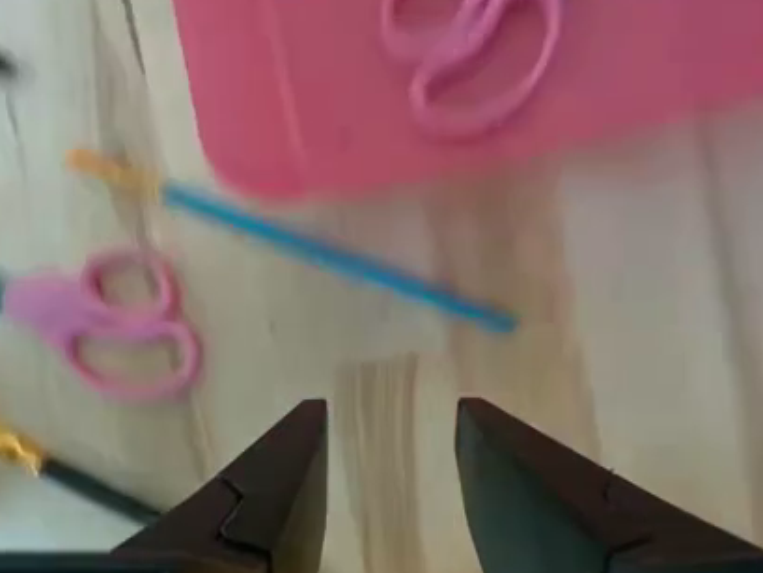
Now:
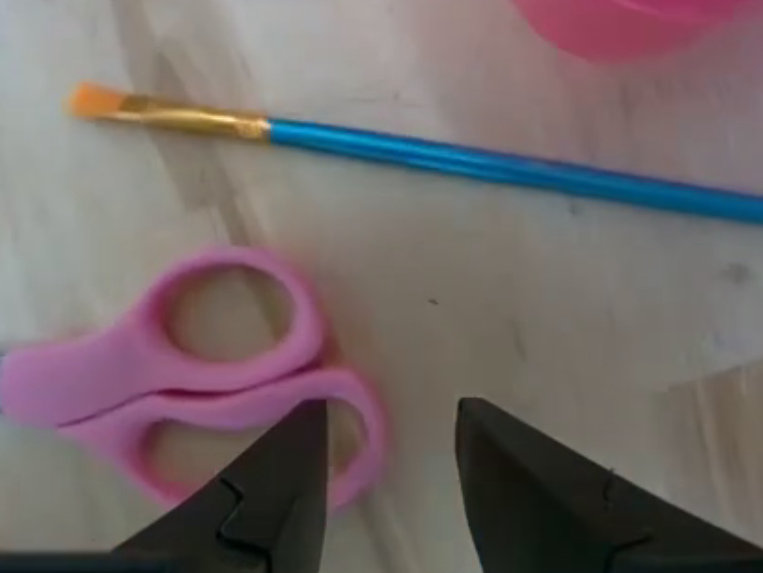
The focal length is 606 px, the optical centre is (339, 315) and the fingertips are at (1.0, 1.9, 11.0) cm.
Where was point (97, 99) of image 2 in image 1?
[83, 158]
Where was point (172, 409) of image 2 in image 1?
[92, 328]
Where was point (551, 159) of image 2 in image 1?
[302, 236]
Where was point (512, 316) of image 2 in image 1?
[271, 312]
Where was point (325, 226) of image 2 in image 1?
[186, 249]
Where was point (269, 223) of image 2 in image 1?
[159, 241]
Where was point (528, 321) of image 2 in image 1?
[279, 317]
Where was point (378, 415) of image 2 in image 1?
[195, 348]
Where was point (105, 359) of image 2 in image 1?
[62, 295]
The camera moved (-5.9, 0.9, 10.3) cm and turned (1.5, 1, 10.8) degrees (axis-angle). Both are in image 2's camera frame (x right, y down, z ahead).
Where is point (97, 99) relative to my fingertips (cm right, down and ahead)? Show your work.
Match in image 1: (83, 158)
Lens distortion: small
Without the rotation = (83, 158) rotated by (-1.5, -1, -10.8) degrees = (48, 225)
Parallax in y = 225 - 99 = 126 px
Pixels from centre = 225 - 315 = -90 px
Depth = (focal length * move down - pixels from centre * move ahead) / parallax = (606 * 0.9 - (-90) * 10.3) / 126 = (545.4 - (-927)) / 126 = 1472.4 / 126 = 11.7 cm
Right of the camera = (x - centre x) * depth / focal length = (97 - 339) * 11.7 / 606 = -4.7 cm
Down from the camera = (y - centre y) * depth / focal length = (99 - 315) * 11.7 / 606 = -4.2 cm
From the fingertips = (right, down, depth) - fingertips = (-4.7, -4.2, 11.7) - (1.0, 1.9, 11.0) = (-5.7, -6.1, 0.7) cm
Between the fingers? no
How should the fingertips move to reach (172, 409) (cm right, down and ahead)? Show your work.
Match in image 1: (92, 328)
Lens distortion: small
Without the rotation = (92, 328) rotated by (-1.5, -1, -10.8) degrees = (88, 391)
Parallax in x = 88 - 172 = -84 px
Pixels from centre = 88 - 339 = -251 px
Depth = (focal length * move right - pixels from centre * move ahead) / parallax = (606 * (-5.9) - (-251) * 10.3) / (-84) = (-3575.4 - (-2585.3)) / (-84) = -990.1 / (-84) = 11.8 cm
Right of the camera = (x - centre x) * depth / focal length = (172 - 339) * 11.8 / 606 = -3.3 cm
Down from the camera = (y - centre y) * depth / focal length = (409 - 315) * 11.8 / 606 = 1.8 cm
From the fingertips = (right, down, depth) - fingertips = (-3.3, 1.8, 11.8) - (1.0, 1.9, 11.0) = (-4.3, -0.1, 0.8) cm
Between the fingers? maybe
